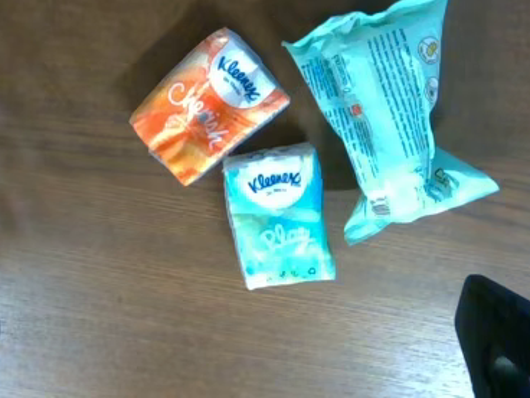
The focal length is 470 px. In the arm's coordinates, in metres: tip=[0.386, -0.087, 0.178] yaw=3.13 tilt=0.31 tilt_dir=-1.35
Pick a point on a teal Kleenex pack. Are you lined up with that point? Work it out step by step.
Teal Kleenex pack: at (272, 176)
Where the gripper would land: (251, 155)
Gap right in the picture ≈ 0.012 m
Gap up in the picture ≈ -0.010 m
Picture right, in the arm's axes = (cos(yaw), sin(yaw)) = (cos(3.13), sin(3.13)) = (-1.000, 0.012)
Picture up, in the arm's axes = (-sin(yaw), cos(yaw)) = (-0.012, -1.000)
Move = gap right × picture right + gap up × picture up = 0.012 × (-1.000, 0.012) + (-0.010) × (-0.012, -1.000) = (-0.012, 0.010) m
New position = tip + move = (0.386, -0.087) + (-0.012, 0.010) = (0.374, -0.077) m
Distance to move = √((-0.012)² + 0.010²) = 0.016 m
Lined up (within 0.02 m)? 0.016 < 0.02, so yes
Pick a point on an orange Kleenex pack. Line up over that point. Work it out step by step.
Orange Kleenex pack: at (218, 97)
Where the gripper would land: (251, 155)
Gap right in the picture ≈ -0.018 m
Gap up in the picture ≈ 0.032 m
Picture right, in the arm's axes = (cos(yaw), sin(yaw)) = (cos(3.13), sin(3.13)) = (-1.000, 0.012)
Picture up, in the arm's axes = (-sin(yaw), cos(yaw)) = (-0.012, -1.000)
Move = gap right × picture right + gap up × picture up = -0.018 × (-1.000, 0.012) + 0.032 × (-0.012, -1.000) = (0.018, -0.032) m
New position = tip + move = (0.386, -0.087) + (0.018, -0.032) = (0.404, -0.119) m
Distance to move = √(0.018² + (-0.032)²) = 0.037 m
Lined up before the move (within 0.02 m)? 0.037 ≥ 0.02, so no
